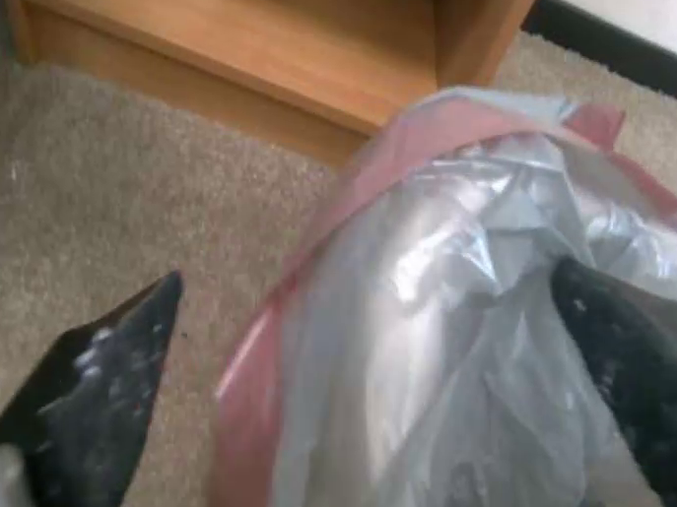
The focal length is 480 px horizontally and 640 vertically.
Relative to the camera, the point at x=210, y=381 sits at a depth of 36 centimeters.
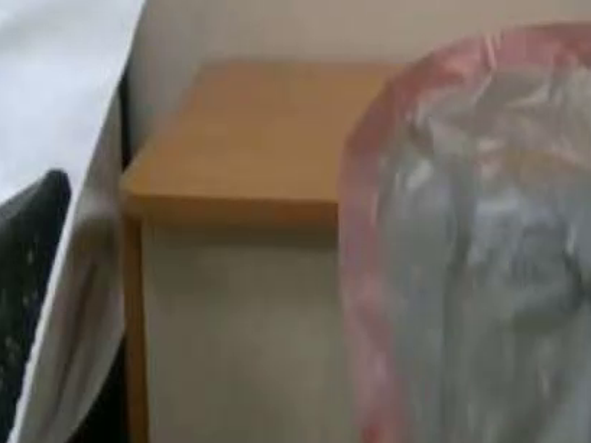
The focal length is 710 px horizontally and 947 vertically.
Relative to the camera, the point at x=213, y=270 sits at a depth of 49 centimeters.
